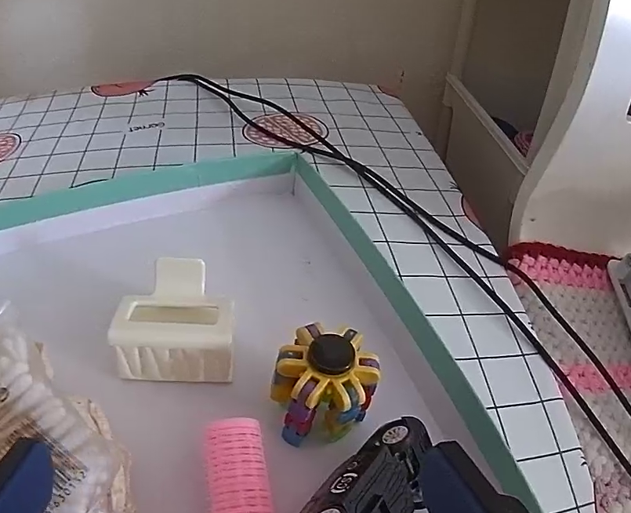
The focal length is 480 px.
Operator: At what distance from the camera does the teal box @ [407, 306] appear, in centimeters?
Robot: Around 21.9 cm
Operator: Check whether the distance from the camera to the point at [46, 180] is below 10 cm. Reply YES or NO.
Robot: NO
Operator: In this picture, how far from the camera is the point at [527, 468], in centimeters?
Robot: Around 19.1 cm
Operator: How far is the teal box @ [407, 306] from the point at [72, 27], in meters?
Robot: Around 0.459 m
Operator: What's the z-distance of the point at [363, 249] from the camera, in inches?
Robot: Around 9.7 in
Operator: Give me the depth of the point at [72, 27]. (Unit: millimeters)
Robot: Around 436 mm
